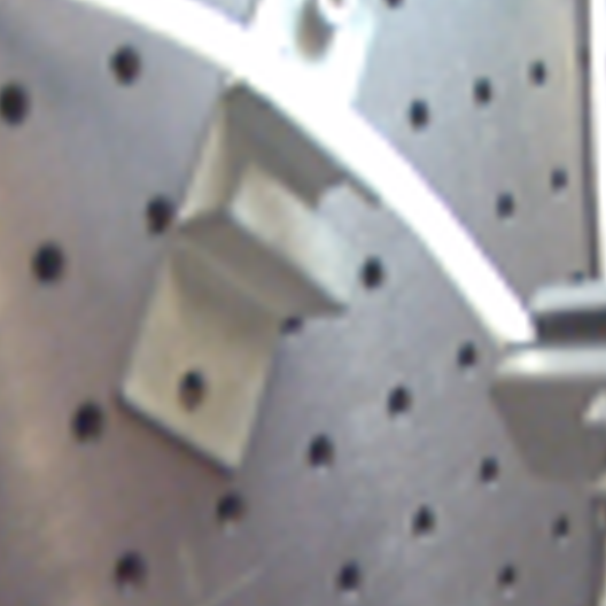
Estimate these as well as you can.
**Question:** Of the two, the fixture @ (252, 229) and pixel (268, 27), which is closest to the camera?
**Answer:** the fixture @ (252, 229)

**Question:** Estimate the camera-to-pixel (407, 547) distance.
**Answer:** about 19.4 cm

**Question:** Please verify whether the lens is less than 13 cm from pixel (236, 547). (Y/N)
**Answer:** N

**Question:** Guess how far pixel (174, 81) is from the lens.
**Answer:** about 16.6 cm

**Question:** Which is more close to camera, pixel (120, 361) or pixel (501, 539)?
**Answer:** pixel (120, 361)

